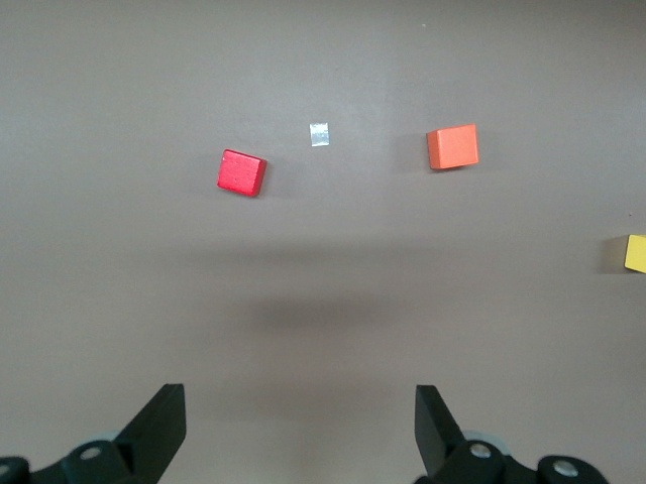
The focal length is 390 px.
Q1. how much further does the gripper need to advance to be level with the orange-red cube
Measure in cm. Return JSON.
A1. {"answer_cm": 35.2}

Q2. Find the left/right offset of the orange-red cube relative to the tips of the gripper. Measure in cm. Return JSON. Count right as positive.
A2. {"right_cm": 17.1}

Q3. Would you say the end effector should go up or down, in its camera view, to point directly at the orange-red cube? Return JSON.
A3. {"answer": "up"}

